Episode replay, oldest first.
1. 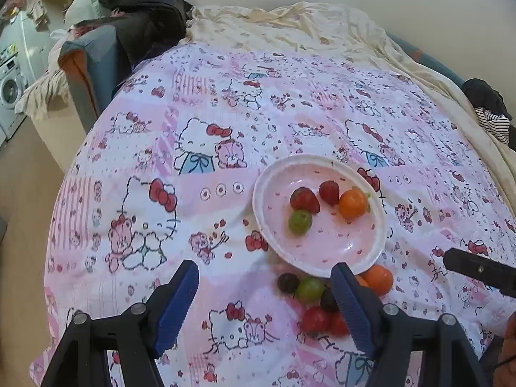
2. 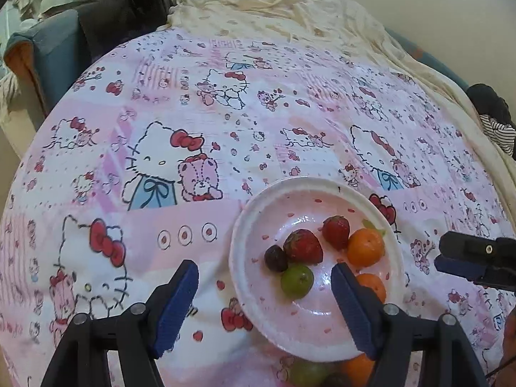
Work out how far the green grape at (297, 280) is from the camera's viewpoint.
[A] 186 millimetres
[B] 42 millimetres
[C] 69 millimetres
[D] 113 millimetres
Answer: A
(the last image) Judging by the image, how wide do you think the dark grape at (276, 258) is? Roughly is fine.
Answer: 22 millimetres
